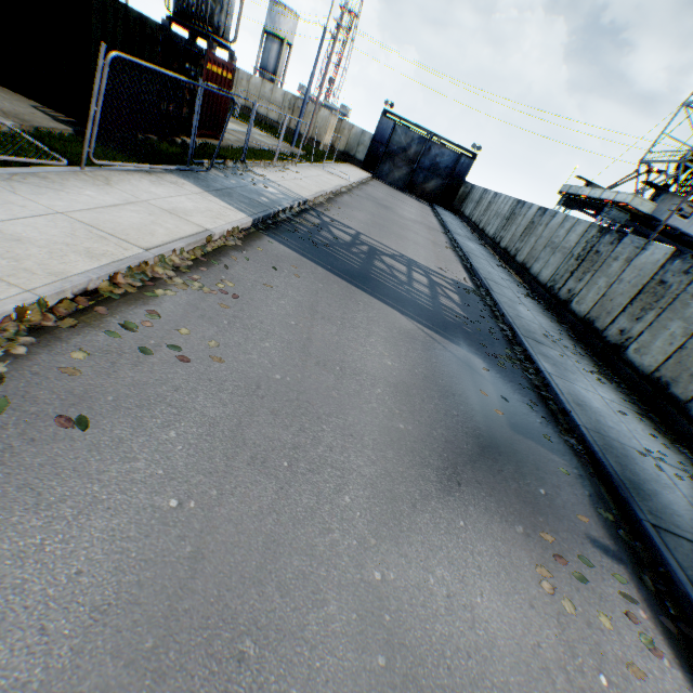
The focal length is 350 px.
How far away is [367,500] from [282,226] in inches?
322

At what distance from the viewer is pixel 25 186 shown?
5352mm

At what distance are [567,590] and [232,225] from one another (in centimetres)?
802

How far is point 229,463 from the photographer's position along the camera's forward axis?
122 inches

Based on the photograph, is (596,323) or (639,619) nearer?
(639,619)

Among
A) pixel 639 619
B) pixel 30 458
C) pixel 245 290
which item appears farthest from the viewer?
pixel 245 290

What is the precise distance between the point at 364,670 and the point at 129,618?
1.50m

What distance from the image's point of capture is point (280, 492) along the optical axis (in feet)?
10.1

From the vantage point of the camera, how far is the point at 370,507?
3301mm

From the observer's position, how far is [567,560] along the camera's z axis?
147 inches

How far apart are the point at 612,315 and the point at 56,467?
520 inches

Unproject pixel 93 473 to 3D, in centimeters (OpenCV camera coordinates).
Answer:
(-189, 95, 259)

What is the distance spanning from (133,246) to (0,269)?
5.59ft

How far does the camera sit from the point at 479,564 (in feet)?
10.7

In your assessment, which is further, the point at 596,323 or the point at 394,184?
the point at 394,184

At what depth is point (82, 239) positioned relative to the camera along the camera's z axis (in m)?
4.76

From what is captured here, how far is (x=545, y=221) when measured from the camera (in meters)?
17.6

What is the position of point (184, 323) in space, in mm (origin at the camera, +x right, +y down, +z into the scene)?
(-2090, -301, 4473)

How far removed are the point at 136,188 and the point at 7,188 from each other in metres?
2.34

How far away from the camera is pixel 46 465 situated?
251 centimetres

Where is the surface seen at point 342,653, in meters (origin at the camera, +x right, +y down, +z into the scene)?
(-0.03, 2.03, 2.29)

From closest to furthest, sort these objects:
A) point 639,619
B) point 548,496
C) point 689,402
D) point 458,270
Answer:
point 639,619 → point 548,496 → point 689,402 → point 458,270

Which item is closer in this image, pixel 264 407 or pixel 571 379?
pixel 264 407
